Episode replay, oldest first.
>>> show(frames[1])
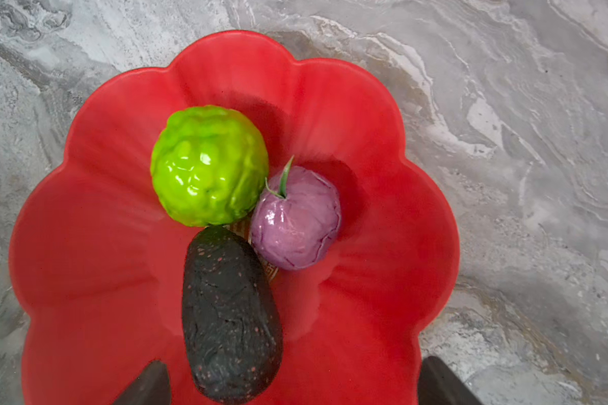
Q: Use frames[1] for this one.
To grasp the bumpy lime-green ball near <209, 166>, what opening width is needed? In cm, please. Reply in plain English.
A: Probably around 6.6 centimeters.
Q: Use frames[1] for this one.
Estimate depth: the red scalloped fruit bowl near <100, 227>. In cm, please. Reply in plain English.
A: The camera is 23.4 centimeters from the red scalloped fruit bowl near <100, 227>.
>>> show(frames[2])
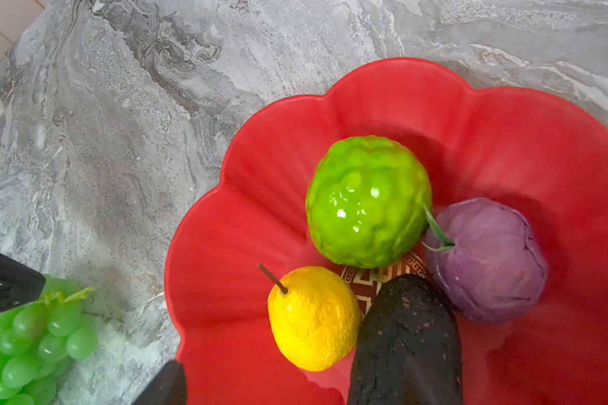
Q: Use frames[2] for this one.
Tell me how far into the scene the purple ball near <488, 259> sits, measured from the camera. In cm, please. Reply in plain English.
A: The camera is 15.5 centimeters from the purple ball near <488, 259>.
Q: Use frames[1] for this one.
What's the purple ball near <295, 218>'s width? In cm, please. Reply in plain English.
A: 4.8 centimeters wide.
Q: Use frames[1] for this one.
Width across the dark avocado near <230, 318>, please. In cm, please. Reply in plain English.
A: Somewhere near 5.1 centimeters.
